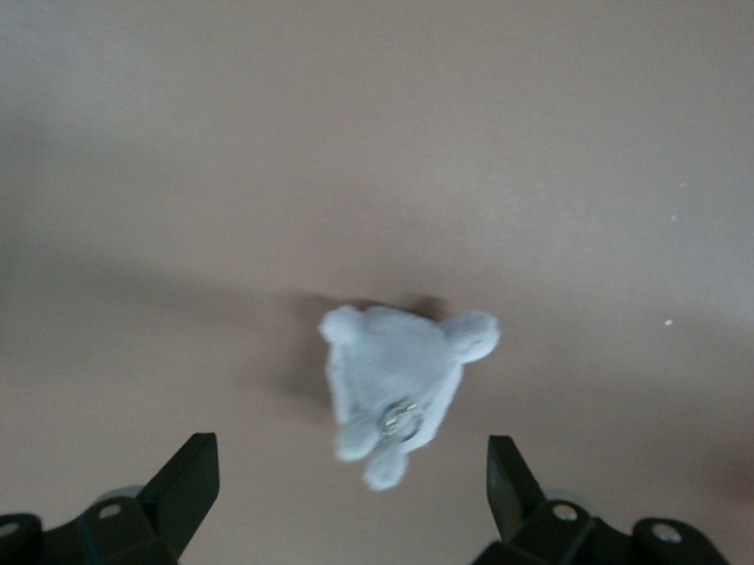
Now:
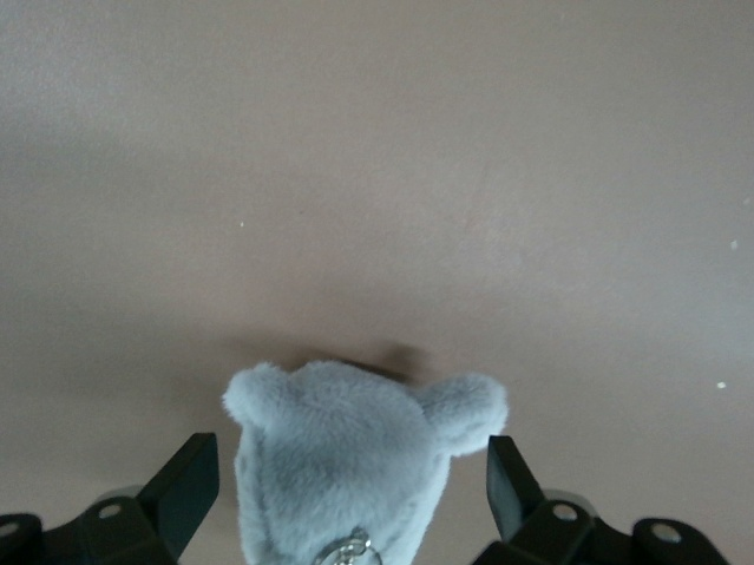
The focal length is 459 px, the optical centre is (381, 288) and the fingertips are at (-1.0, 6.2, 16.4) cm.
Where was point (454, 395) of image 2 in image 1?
[464, 323]
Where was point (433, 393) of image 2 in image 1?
[450, 323]
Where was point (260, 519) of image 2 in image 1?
[347, 394]
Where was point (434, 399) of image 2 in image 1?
[450, 327]
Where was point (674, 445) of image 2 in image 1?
[632, 367]
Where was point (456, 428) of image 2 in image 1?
[464, 344]
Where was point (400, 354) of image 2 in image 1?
[428, 302]
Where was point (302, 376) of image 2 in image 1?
[369, 313]
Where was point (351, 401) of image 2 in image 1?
[397, 328]
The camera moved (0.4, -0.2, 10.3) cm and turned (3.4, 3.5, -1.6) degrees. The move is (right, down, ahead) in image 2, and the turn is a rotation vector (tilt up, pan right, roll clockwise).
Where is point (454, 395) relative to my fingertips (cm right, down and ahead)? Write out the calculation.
Same point in image 1: (464, 323)
Lens distortion: small
Corrected for the turn = (464, 323) rotated by (-3.4, -3.5, 1.6) degrees = (434, 352)
Disparity in y = 352 - 395 = -43 px
Pixels from centre = 352 - 288 = 64 px
Depth = (focal length × move down - pixels from centre × move ahead) / disparity = (459 × (-0.2) - 64 × 10.3) / (-43) = (-91.8 - 659.2) / (-43) = -751 / (-43) = 17.5 cm
Right of the camera = (x - centre x) × depth / focal length = (454 - 381) × 17.5 / 459 = 2.8 cm
Down from the camera = (y - centre y) × depth / focal length = (395 - 288) × 17.5 / 459 = 4.1 cm
Offset = (right, down, depth) - fingertips = (2.8, 4.1, 17.5) - (-1.0, 6.2, 16.4) = (3.8, -2.1, 1.1) cm
Between the fingers? no
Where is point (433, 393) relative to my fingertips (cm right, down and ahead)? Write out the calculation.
Same point in image 1: (450, 323)
Lens distortion: small
Corrected for the turn = (450, 323) rotated by (-3.4, -3.5, 1.6) degrees = (421, 352)
Disparity in y = 352 - 393 = -41 px
Pixels from centre = 352 - 288 = 64 px
Depth = (focal length × move down - pixels from centre × move ahead) / disparity = (459 × (-0.2) - 64 × 10.3) / (-41) = (-91.8 - 659.2) / (-41) = -751 / (-41) = 18.3 cm
Right of the camera = (x - centre x) × depth / focal length = (433 - 381) × 18.3 / 459 = 2.1 cm
Down from the camera = (y - centre y) × depth / focal length = (393 - 288) × 18.3 / 459 = 4.2 cm
Offset = (right, down, depth) - fingertips = (2.1, 4.2, 18.3) - (-1.0, 6.2, 16.4) = (3.1, -2.0, 1.9) cm
Between the fingers? no
